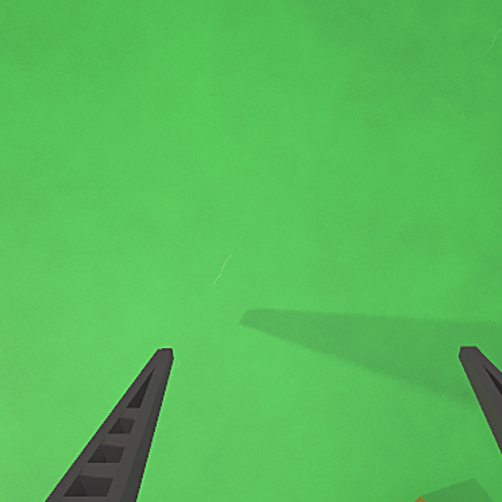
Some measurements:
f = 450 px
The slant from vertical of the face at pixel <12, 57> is 90°.
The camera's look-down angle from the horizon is 79°.
